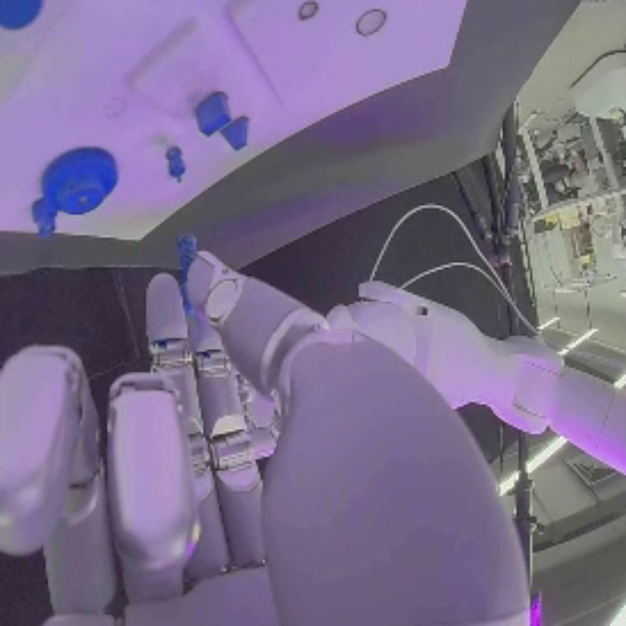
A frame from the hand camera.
What is the distance between the camera and the point at (384, 154)? Tell me briefly.
=> 17.6 inches.
So how far away from us is the point at (371, 179) in this picture? Tell me briefly.
=> The camera is 21.4 inches from the point at (371, 179).
Along the viewing direction, how far away is the point at (282, 76)? Tell me briefly.
=> 8.4 inches.
